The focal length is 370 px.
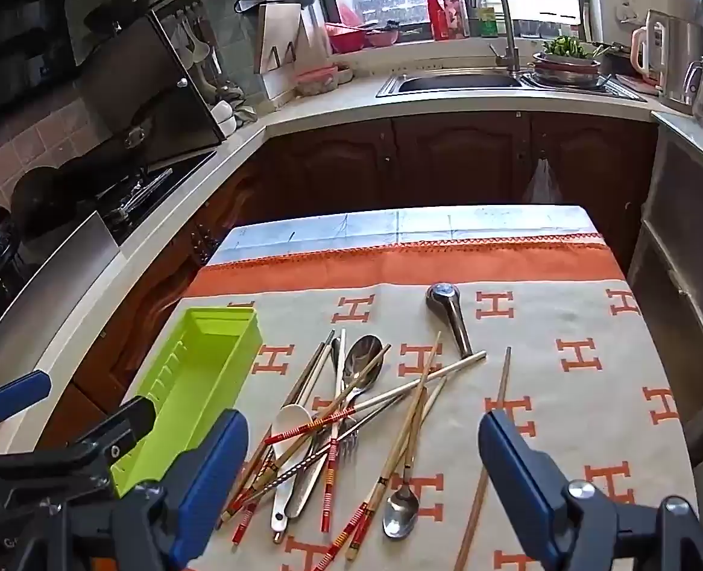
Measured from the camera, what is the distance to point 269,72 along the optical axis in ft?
3.396

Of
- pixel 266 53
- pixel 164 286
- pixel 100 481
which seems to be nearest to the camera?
pixel 100 481

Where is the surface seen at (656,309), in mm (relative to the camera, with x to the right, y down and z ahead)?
(835, 44, 757)

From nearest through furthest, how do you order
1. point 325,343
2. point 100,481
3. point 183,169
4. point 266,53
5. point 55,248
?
point 100,481
point 325,343
point 55,248
point 183,169
point 266,53

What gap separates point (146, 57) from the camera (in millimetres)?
710

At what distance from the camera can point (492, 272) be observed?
0.456 metres

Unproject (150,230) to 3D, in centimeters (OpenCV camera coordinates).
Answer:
(-35.8, -10.4, 58.5)

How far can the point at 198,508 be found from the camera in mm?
76

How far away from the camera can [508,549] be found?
213 millimetres

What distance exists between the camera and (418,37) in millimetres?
1210

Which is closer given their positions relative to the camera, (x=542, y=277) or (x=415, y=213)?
(x=542, y=277)

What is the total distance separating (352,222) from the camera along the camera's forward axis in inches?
24.70

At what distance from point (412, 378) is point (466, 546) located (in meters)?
0.178

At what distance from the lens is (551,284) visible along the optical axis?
417mm

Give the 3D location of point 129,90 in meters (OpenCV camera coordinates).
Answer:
(-0.638, -0.576, 0.813)

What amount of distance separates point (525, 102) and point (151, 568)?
0.995 m

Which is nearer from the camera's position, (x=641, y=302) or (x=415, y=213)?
(x=415, y=213)

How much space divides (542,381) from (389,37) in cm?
136.4

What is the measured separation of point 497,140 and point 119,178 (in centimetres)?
93.1

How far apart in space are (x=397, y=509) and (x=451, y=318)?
8.27 inches

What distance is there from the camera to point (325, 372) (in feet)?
1.296

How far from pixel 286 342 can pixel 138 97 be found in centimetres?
90.2

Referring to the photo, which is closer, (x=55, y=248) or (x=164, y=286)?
(x=55, y=248)
